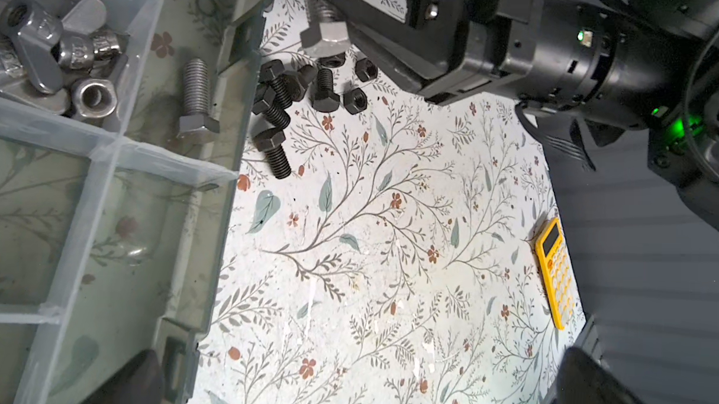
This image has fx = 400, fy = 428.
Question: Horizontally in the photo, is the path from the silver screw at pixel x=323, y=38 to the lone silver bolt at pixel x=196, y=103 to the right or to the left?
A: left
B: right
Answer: A

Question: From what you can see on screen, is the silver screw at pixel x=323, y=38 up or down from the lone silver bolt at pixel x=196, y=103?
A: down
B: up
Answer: B

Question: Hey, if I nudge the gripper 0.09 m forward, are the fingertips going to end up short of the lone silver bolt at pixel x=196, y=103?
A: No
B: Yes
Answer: B

